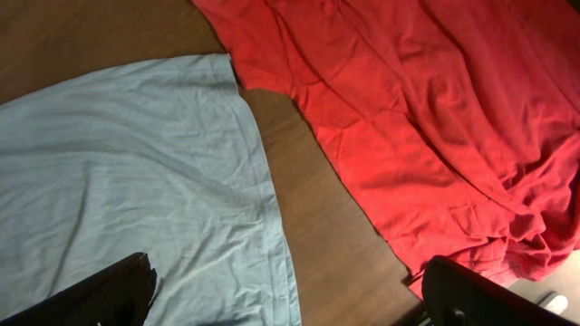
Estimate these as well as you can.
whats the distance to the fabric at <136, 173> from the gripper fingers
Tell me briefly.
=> Looks like 34 cm.
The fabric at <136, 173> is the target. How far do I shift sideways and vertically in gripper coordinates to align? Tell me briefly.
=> Shift 19 cm to the left and 10 cm down.
